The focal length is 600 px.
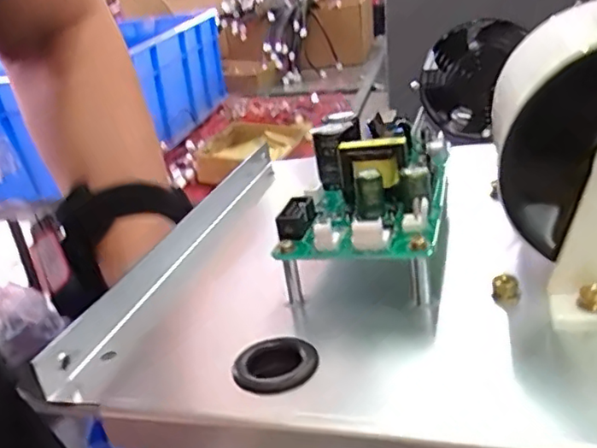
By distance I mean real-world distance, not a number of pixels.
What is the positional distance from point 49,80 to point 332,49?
1.222 m

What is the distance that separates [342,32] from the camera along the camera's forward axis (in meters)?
1.509

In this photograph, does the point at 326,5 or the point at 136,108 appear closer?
the point at 136,108

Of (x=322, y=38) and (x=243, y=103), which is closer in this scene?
(x=243, y=103)

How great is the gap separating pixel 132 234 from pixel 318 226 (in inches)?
7.13

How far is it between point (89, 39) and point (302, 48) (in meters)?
1.166

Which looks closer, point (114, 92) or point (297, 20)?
point (114, 92)

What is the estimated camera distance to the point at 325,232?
200mm

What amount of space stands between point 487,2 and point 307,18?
0.856 meters

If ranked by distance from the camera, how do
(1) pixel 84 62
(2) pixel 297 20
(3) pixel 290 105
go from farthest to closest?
1. (2) pixel 297 20
2. (3) pixel 290 105
3. (1) pixel 84 62

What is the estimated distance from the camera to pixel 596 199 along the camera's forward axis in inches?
7.09

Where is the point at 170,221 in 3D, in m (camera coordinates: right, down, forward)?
(-0.078, -0.001, 0.362)

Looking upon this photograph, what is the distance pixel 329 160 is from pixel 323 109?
3.641 ft

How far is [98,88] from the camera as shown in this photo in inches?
14.33

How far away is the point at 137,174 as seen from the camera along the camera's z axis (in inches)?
14.42

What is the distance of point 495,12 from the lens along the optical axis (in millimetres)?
697

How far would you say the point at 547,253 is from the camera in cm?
19.2

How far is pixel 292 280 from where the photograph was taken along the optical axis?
21.2cm

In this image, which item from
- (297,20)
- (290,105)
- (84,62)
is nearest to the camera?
(84,62)

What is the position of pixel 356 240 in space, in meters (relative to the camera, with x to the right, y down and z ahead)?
(0.019, 0.005, 0.197)

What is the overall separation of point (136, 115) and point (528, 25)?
19.82 inches

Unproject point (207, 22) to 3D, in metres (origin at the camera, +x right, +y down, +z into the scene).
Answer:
(-0.188, -0.417, 1.238)

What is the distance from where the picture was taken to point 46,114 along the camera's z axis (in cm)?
36.0
